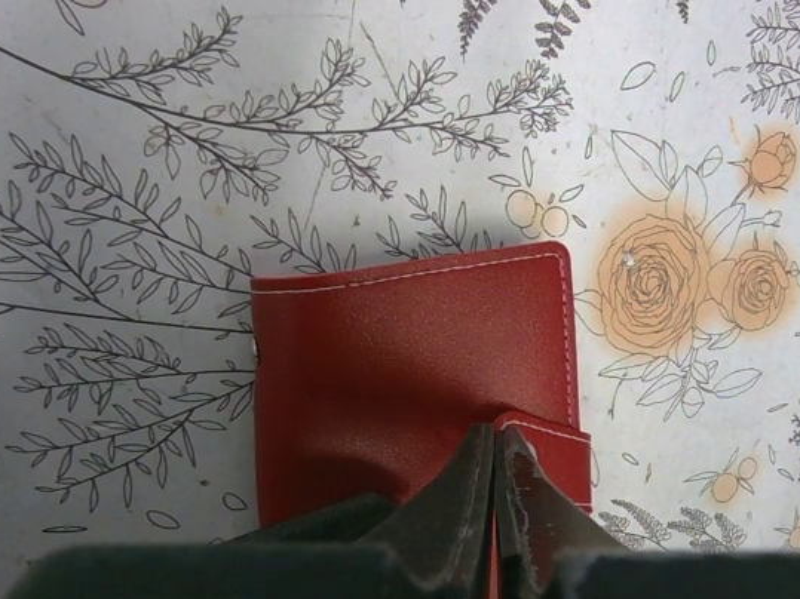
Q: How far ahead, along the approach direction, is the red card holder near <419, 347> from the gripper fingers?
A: 1.7 cm
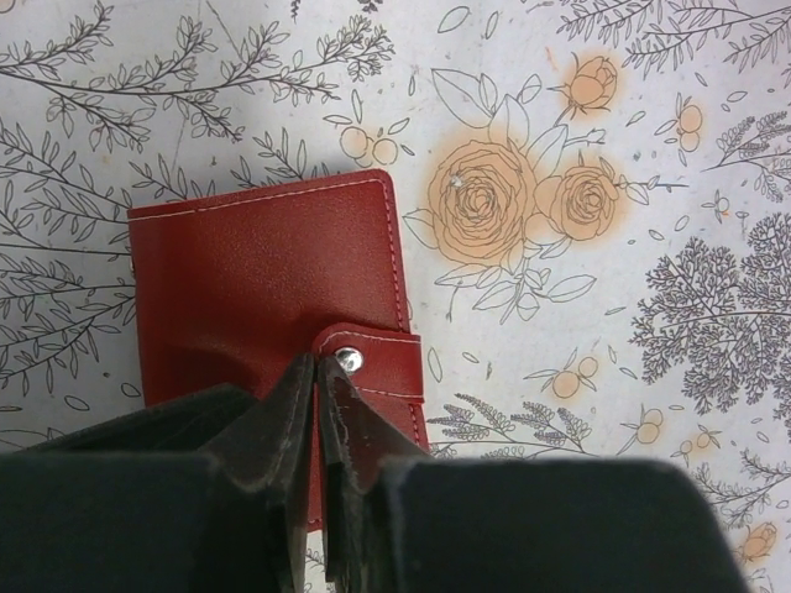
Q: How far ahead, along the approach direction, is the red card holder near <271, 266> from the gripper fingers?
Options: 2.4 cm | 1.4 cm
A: 2.4 cm
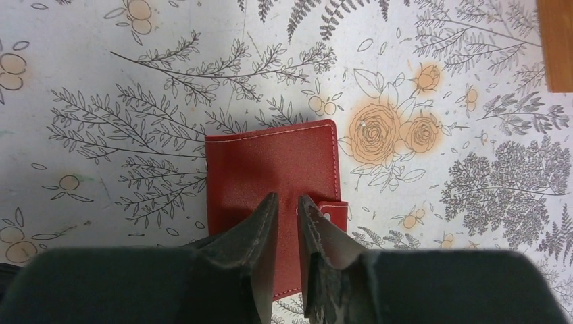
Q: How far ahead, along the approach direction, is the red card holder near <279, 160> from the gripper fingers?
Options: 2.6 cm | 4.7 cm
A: 2.6 cm
